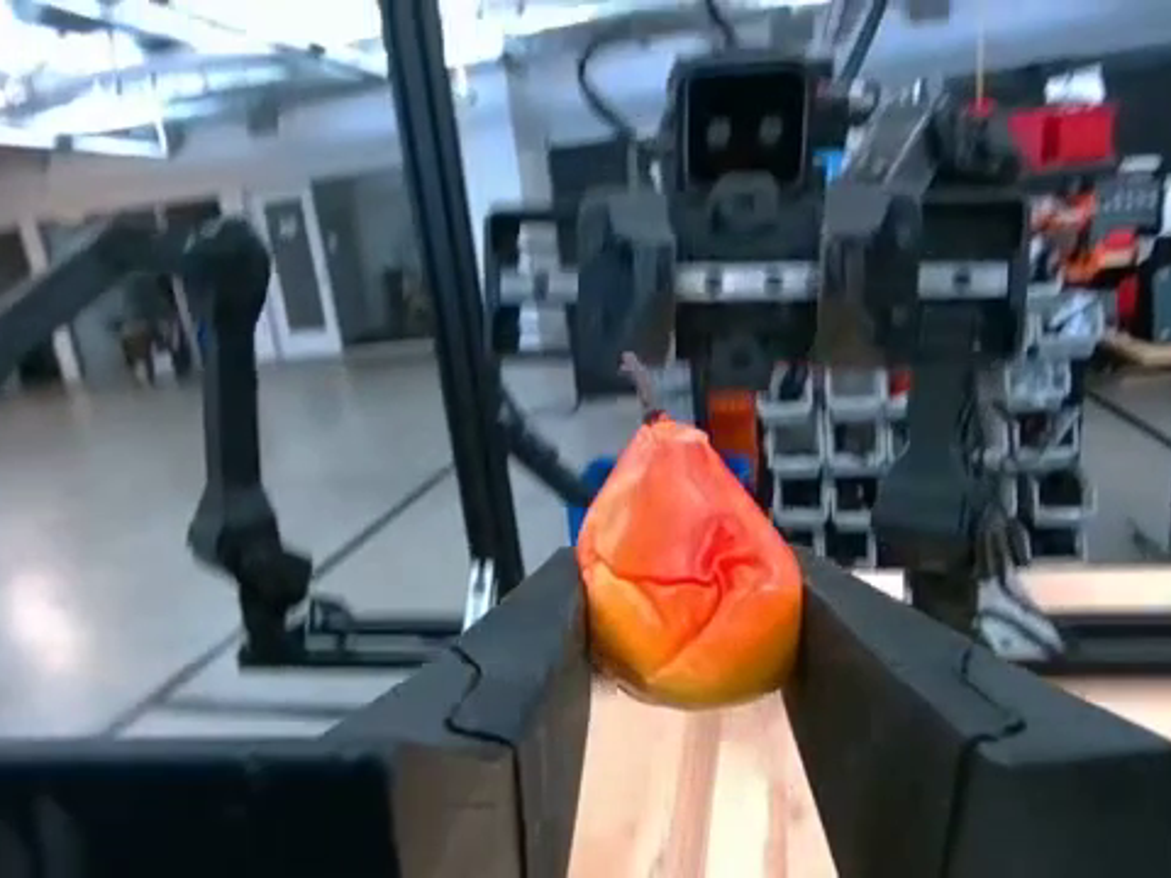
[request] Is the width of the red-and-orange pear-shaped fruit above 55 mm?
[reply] Nope
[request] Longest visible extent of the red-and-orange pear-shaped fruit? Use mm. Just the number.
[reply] 36
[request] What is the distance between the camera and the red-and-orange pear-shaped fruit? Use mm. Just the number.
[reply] 92
